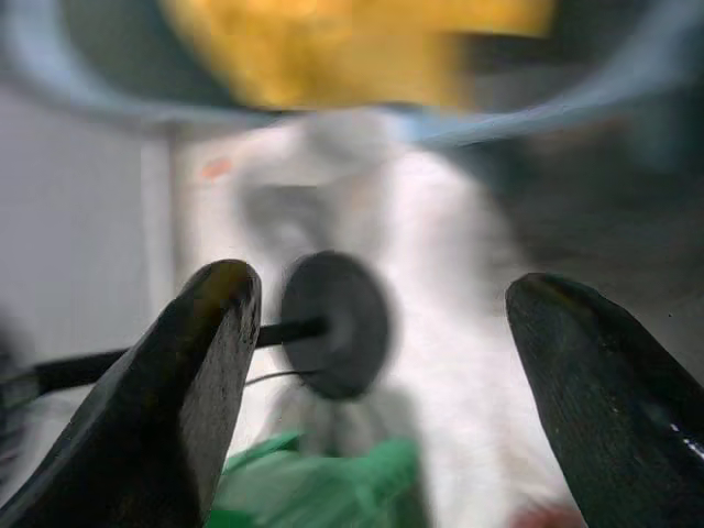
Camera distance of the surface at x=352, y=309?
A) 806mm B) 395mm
A)
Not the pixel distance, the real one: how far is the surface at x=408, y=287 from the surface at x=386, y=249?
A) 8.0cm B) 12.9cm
A)
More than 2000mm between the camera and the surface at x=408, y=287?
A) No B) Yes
A)
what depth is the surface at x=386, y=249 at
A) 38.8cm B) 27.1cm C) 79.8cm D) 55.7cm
C)
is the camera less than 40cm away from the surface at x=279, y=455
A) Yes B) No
B)
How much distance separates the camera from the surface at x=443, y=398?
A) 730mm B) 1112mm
A)
